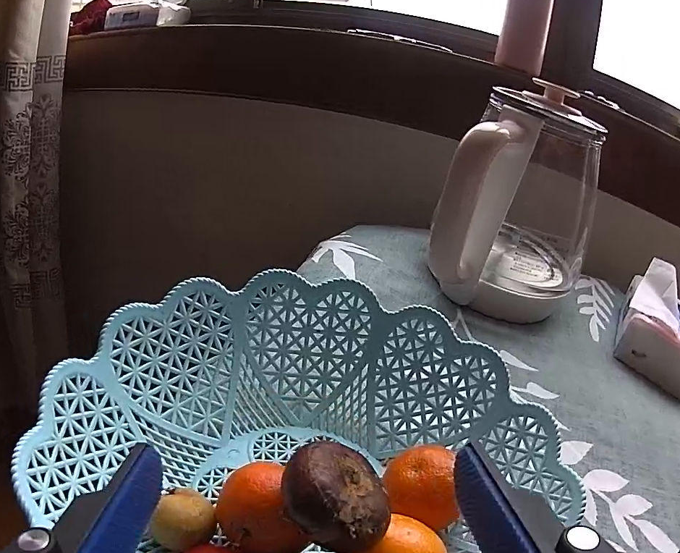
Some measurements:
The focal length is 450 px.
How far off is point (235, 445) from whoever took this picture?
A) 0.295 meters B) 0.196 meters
B
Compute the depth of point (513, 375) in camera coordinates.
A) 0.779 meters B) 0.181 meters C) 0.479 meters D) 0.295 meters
D
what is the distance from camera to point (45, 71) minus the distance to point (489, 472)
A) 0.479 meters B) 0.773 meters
A
